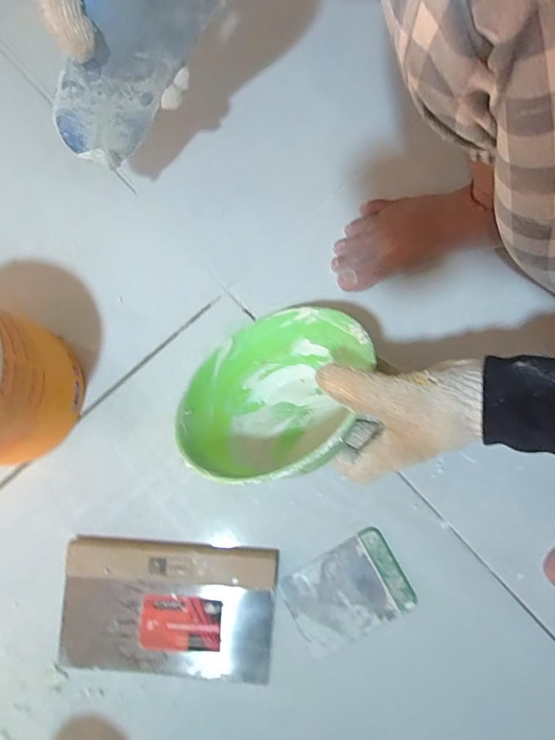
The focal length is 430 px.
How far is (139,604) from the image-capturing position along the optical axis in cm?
40.8

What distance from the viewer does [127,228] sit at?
0.488 meters

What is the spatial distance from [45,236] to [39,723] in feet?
1.571

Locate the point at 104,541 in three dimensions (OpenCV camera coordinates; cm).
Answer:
(-16.6, 16.4, 41.5)

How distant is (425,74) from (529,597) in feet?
1.466

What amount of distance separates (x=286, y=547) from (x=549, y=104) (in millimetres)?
387

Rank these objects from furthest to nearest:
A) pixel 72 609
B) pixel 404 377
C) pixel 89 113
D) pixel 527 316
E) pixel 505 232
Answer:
1. pixel 527 316
2. pixel 72 609
3. pixel 89 113
4. pixel 505 232
5. pixel 404 377

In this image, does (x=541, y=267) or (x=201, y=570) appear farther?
(x=201, y=570)

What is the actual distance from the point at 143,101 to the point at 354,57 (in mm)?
280

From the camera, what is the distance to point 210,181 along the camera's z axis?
19.53 inches

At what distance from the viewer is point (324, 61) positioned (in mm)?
505

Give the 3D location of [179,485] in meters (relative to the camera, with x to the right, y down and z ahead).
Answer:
(-0.099, 0.116, 0.436)

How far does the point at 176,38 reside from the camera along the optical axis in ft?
1.145

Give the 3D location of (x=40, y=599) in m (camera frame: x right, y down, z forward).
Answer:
(-0.224, 0.217, 0.409)

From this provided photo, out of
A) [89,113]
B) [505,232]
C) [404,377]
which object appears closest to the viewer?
[404,377]

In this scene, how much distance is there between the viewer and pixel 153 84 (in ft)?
1.216

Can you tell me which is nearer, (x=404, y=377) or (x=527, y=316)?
(x=404, y=377)

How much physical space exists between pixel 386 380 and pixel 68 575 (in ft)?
1.148

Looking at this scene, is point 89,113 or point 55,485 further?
point 55,485

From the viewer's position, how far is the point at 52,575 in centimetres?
41.1

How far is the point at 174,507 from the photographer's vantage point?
0.428 m

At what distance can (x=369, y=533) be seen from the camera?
1.380 ft

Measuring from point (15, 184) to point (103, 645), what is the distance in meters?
0.496
